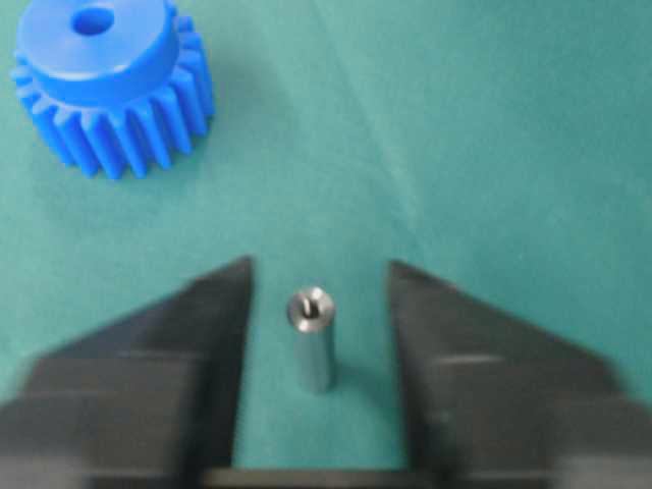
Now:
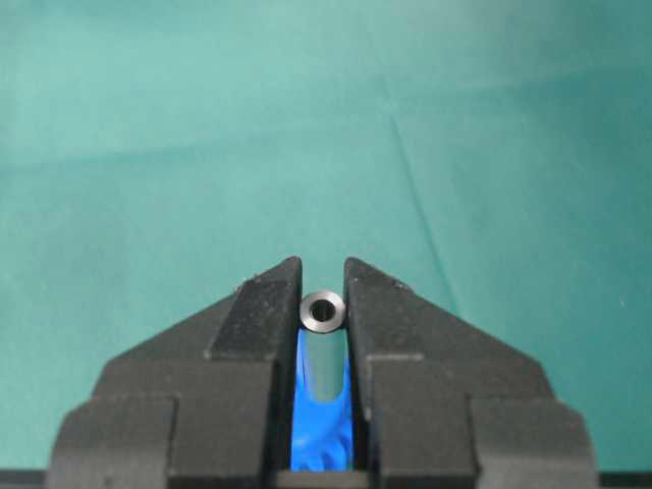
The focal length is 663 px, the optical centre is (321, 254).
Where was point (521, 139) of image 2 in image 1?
out of view
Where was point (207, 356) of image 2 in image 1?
on the gripper
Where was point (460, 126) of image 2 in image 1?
out of view
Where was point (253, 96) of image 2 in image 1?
out of view
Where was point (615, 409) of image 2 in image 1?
[480, 69]
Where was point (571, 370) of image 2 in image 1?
[433, 41]
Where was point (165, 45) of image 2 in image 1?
out of view
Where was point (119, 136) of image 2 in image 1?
out of view
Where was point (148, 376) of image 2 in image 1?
on the gripper
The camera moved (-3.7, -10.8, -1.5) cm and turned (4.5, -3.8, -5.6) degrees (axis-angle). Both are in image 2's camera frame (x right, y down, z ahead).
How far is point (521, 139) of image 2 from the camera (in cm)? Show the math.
Match in image 1: out of view, so can't triangulate
Estimated depth ~ 35.4 cm
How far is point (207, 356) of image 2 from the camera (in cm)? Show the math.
Match in image 1: it moves with the camera, so can't triangulate
Estimated depth ~ 9.7 cm
